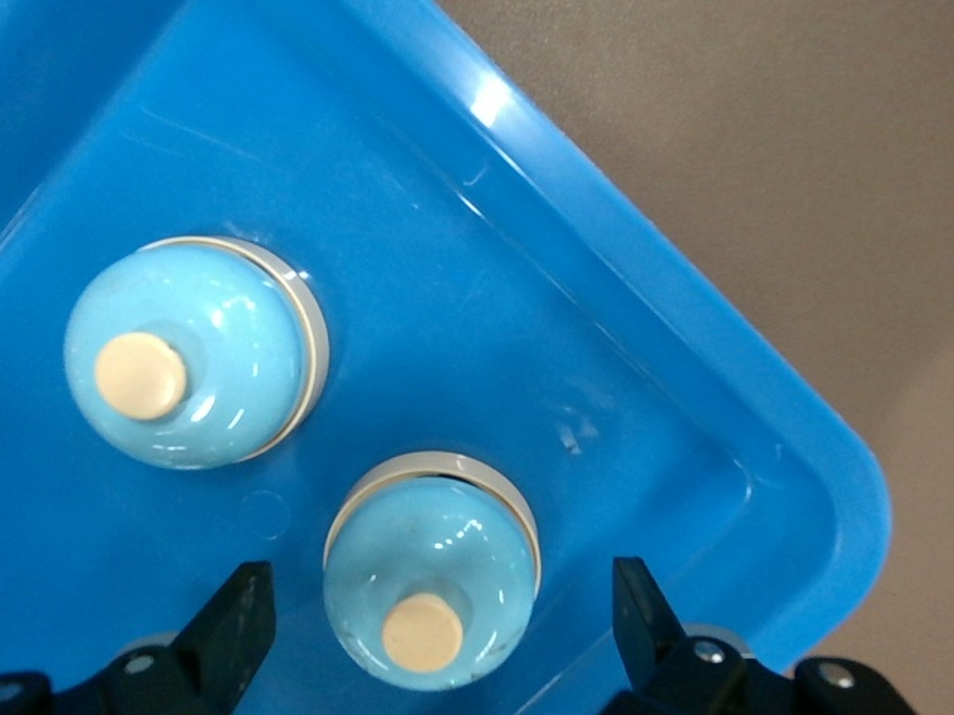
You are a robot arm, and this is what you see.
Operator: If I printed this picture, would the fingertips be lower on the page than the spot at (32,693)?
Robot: no
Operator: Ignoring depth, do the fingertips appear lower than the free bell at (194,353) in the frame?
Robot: yes
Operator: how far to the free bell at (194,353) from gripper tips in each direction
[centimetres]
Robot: left 5.5; up 6.4; back 2.4
